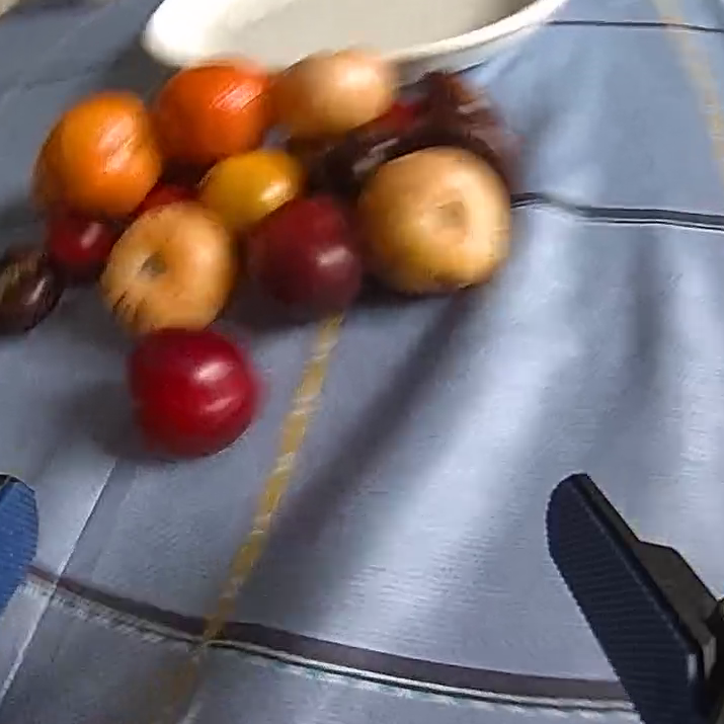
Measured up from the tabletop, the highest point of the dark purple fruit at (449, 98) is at 0.035 meters.
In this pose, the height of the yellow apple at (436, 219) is 0.037 meters.
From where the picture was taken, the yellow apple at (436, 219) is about 0.199 meters away.
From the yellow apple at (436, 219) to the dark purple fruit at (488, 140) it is 0.044 meters.
